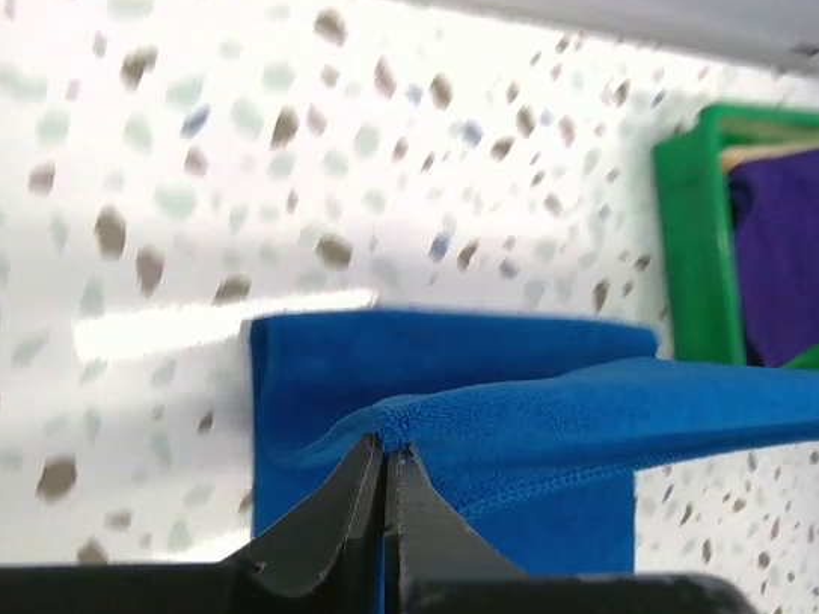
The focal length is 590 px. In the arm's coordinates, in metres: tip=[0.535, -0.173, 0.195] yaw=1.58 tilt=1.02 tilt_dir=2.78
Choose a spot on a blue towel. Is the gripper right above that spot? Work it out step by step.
Blue towel: at (534, 418)
Going straight down, the gripper lands at: (220, 418)
Offset right in the picture: about 0.048 m
Offset up in the picture: about 0.007 m
Picture right, in the arm's axes = (cos(yaw), sin(yaw)) = (cos(1.58), sin(1.58)) = (-0.009, 1.000)
Picture up, in the arm's axes = (-sin(yaw), cos(yaw)) = (-1.000, -0.009)
Move = offset right * picture right + offset up * picture up = 0.048 * (-0.009, 1.000) + 0.007 * (-1.000, -0.009) = (-0.007, 0.048) m
Target = tip + move = (0.535, -0.173) + (-0.007, 0.048) = (0.528, -0.125) m
Length of the move = sqrt((-0.007)^2 + 0.048^2) = 0.049 m
Lined up (within 0.02 m)? 0.049 >= 0.02, so no
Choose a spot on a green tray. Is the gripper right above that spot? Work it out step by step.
Green tray: at (691, 184)
Going straight down, the gripper lands at: (220, 418)
Offset right in the picture: about 0.331 m
Offset up in the picture: about 0.173 m
Picture right, in the arm's axes = (cos(yaw), sin(yaw)) = (cos(1.58), sin(1.58)) = (-0.009, 1.000)
Picture up, in the arm's axes = (-sin(yaw), cos(yaw)) = (-1.000, -0.009)
Move = offset right * picture right + offset up * picture up = 0.331 * (-0.009, 1.000) + 0.173 * (-1.000, -0.009) = (-0.176, 0.329) m
Target = tip + move = (0.535, -0.173) + (-0.176, 0.329) = (0.359, 0.156) m
Length of the move = sqrt((-0.176)^2 + 0.329^2) = 0.373 m
Lined up (within 0.02 m)? 0.373 >= 0.02, so no
